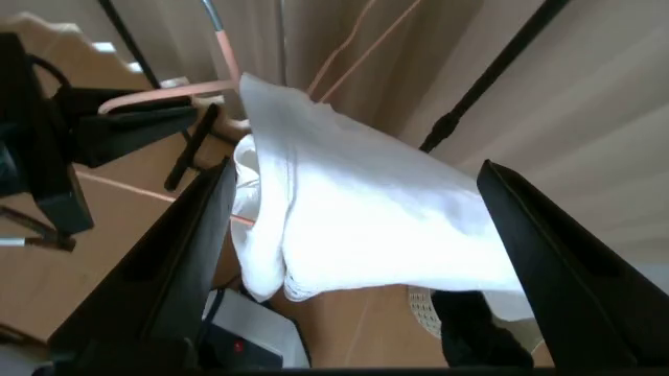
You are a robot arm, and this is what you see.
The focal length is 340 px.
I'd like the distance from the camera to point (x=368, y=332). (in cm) 122.9
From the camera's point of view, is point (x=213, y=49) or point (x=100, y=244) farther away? point (x=100, y=244)
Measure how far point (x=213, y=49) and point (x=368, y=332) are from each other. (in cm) 108.4
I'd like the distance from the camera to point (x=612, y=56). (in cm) 58.6
